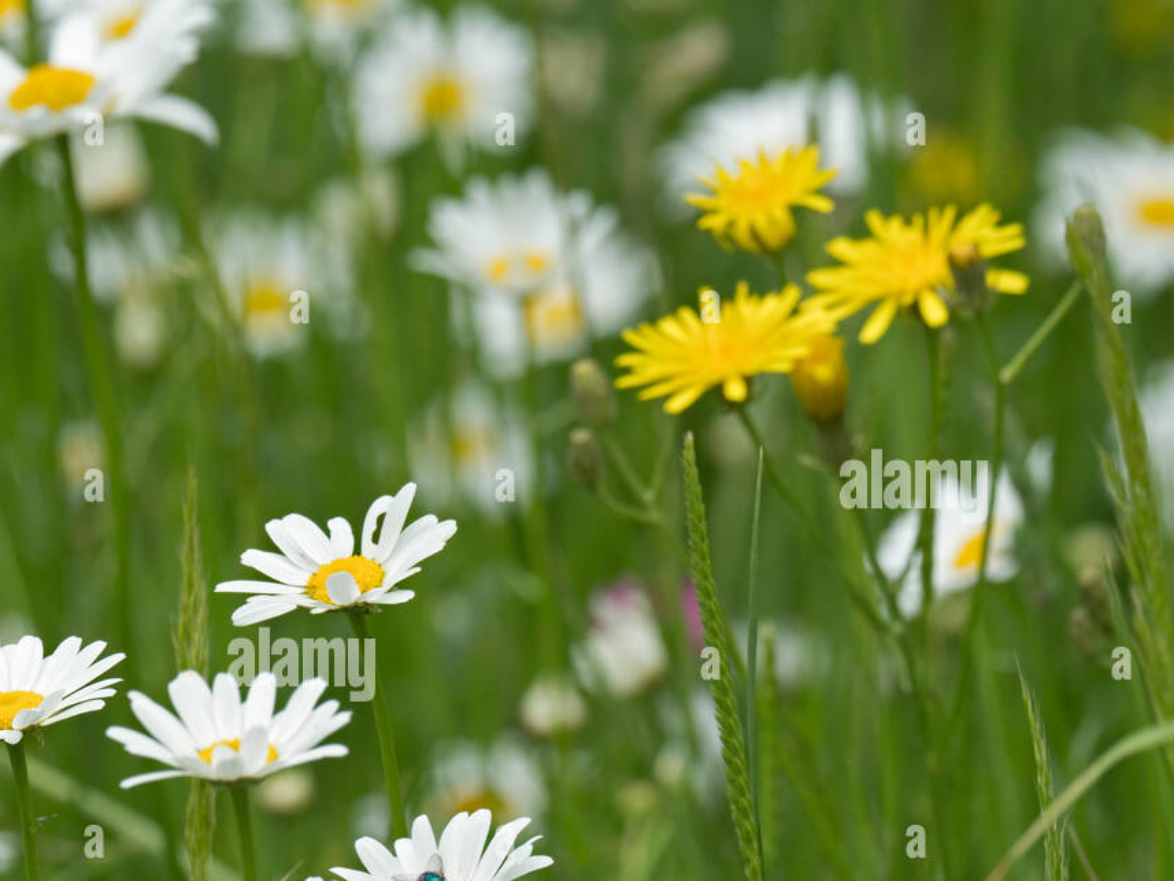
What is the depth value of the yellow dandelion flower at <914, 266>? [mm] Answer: Close to 528 mm.
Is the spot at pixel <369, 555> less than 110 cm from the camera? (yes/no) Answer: yes
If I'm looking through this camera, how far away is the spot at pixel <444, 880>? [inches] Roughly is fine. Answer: 17 in from the camera.
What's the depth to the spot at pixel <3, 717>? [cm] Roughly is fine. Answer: Maybe 44 cm.
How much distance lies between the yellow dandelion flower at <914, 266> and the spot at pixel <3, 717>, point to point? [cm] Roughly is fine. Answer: It's about 20 cm.
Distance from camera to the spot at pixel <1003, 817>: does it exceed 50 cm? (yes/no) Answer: yes
